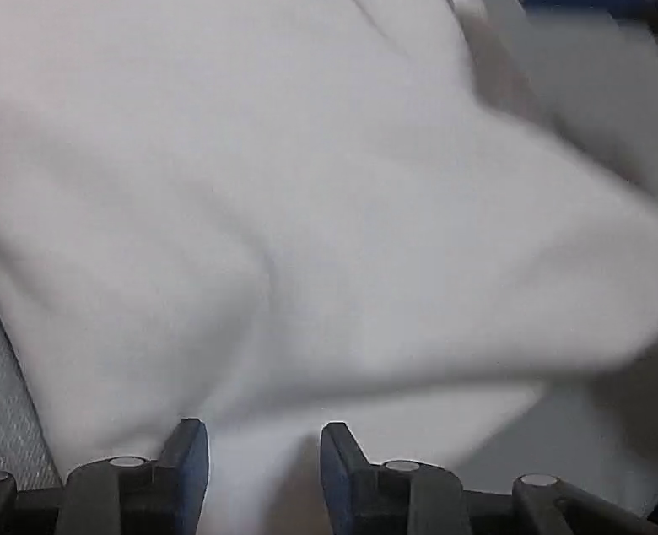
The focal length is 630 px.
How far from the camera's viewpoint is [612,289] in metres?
0.22

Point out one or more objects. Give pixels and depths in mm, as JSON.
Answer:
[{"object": "white garment", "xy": [248, 160], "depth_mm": 186}]

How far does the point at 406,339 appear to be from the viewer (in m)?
0.18

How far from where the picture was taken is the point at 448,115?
22.9 centimetres

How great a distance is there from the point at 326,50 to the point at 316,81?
1.9cm

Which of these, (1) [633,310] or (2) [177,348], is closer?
(2) [177,348]

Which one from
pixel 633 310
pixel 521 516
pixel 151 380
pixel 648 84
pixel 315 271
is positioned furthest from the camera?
pixel 648 84

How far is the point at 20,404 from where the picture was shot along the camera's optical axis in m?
0.15

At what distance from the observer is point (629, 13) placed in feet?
0.71

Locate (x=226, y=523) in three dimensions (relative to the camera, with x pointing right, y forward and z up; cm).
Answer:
(-2.6, 15.1, -6.6)

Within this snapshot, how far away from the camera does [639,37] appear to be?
431 millimetres

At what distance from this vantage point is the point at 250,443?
0.529 ft

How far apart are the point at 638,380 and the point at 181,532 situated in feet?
0.83

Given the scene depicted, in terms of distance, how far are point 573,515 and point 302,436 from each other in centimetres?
9.2

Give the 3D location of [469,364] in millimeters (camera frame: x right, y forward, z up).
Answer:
(44, 192, -30)

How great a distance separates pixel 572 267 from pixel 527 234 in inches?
0.88

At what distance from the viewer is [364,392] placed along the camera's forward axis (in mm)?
178

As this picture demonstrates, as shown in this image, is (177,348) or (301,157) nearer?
(177,348)
